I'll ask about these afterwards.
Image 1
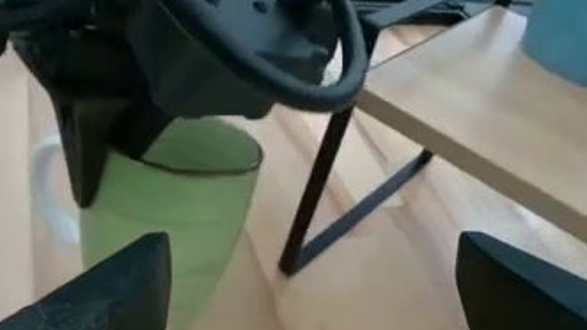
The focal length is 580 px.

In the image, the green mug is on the left.
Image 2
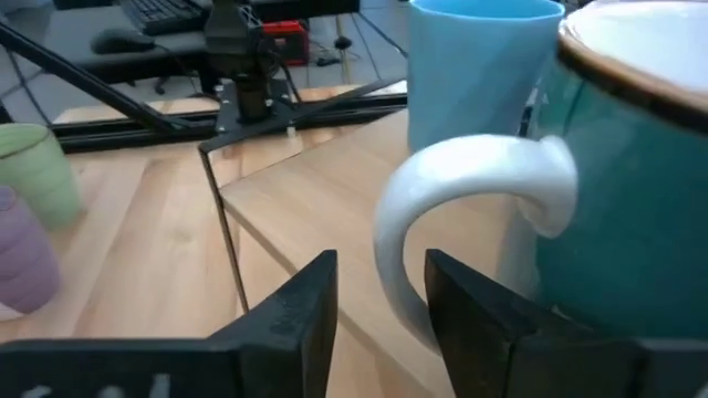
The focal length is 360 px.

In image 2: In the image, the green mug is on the left.
